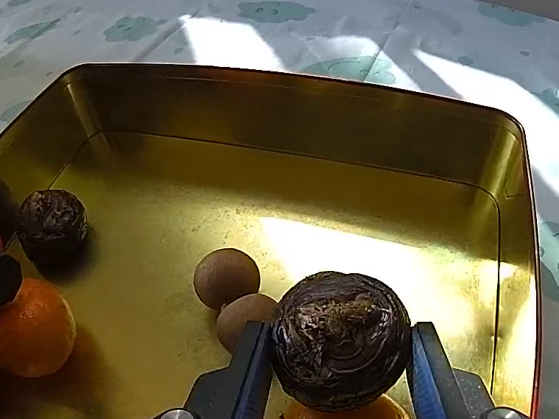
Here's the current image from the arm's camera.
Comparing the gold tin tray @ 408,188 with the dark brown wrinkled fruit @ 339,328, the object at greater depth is the gold tin tray.
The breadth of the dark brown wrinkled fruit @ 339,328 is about 3.4cm.
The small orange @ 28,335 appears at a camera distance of 13.2cm.
